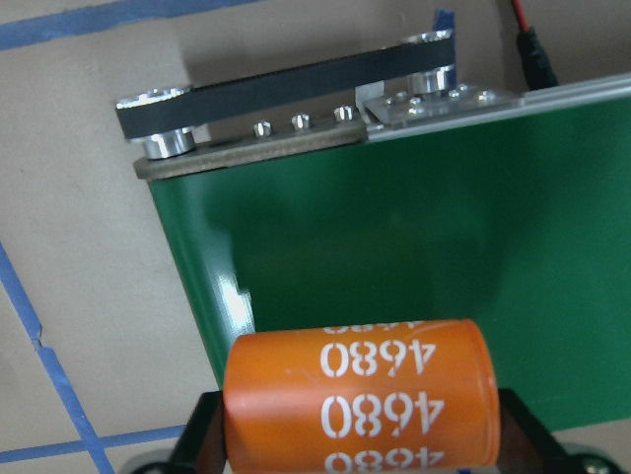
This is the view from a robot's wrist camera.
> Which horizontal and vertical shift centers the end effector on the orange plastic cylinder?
0.9 centimetres right, 1.7 centimetres up.
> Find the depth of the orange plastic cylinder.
12.9 centimetres.
